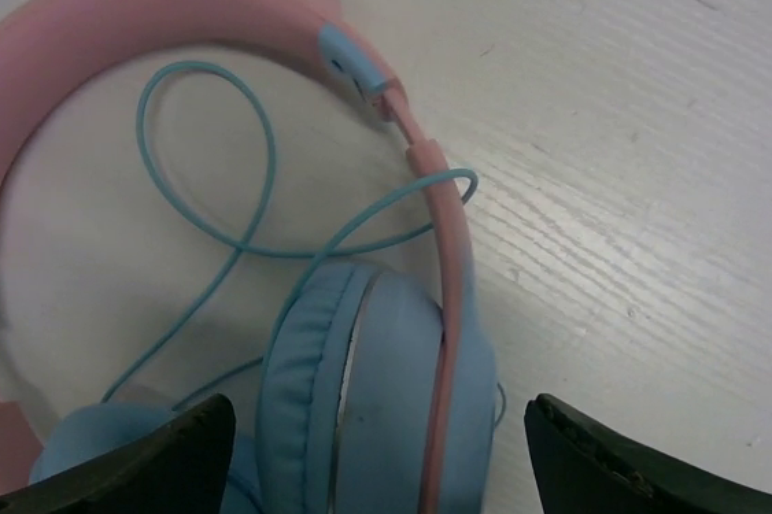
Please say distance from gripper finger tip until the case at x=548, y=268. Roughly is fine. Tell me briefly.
I can't tell, because I don't see any case.
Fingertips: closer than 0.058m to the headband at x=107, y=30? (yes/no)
no
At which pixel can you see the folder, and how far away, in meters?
I can't see the folder here.
